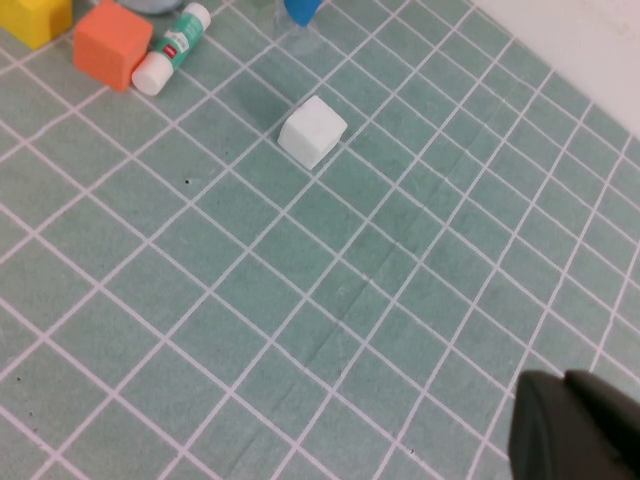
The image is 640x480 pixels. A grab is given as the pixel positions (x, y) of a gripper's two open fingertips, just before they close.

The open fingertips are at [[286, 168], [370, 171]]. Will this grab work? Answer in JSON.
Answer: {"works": false, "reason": "slips"}

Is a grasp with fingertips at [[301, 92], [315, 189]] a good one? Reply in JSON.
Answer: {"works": true}

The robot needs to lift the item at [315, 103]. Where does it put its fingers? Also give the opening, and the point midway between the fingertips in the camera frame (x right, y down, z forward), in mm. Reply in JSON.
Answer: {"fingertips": [[278, 114], [338, 163]], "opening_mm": 58, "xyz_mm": [-3, -82, 452]}

